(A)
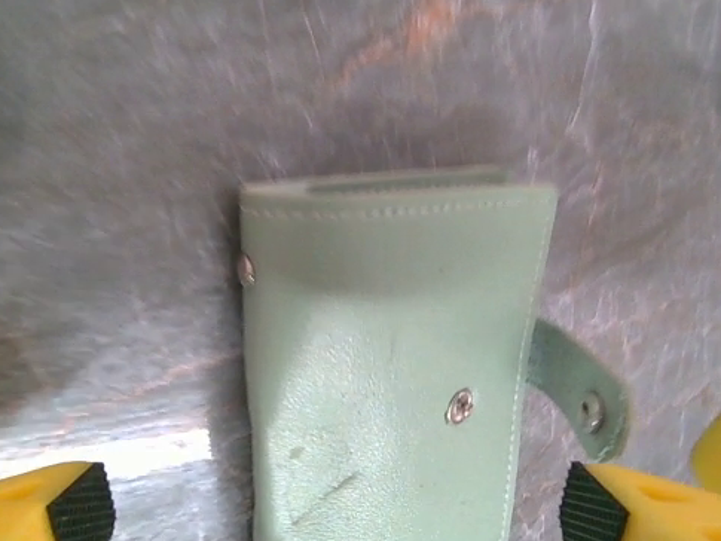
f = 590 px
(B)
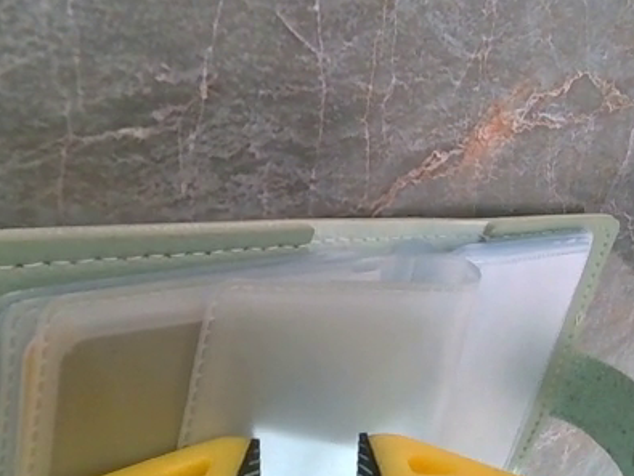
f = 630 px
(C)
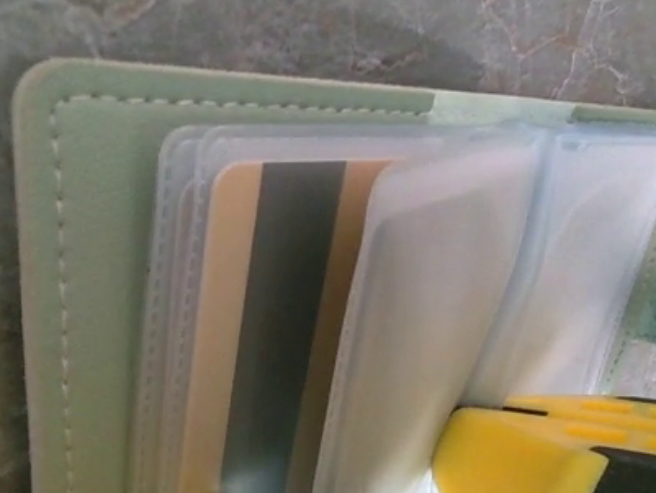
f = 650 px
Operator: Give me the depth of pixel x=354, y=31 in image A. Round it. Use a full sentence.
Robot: As far as I can tell, pixel x=354, y=31 in image A is 0.12 m from the camera.
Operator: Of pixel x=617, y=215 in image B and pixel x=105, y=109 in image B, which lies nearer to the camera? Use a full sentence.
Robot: When pixel x=617, y=215 in image B and pixel x=105, y=109 in image B are compared by distance to the camera, the closer is pixel x=105, y=109 in image B.
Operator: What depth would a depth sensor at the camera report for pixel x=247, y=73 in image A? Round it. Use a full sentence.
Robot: The z-distance from the camera to pixel x=247, y=73 in image A is 0.11 m.
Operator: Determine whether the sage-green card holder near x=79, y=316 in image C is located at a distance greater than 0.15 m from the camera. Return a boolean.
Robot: False
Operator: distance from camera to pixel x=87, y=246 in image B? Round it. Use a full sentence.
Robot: The camera is separated from pixel x=87, y=246 in image B by 0.07 m.
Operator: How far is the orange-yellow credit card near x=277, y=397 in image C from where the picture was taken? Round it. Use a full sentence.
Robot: The picture puts the orange-yellow credit card near x=277, y=397 in image C at a depth of 0.09 m.
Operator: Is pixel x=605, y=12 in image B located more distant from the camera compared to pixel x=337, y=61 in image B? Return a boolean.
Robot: True
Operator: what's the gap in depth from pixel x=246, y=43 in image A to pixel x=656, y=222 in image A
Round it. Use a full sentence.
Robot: Measured from the camera, pixel x=656, y=222 in image A sits behind pixel x=246, y=43 in image A by 0.11 m.
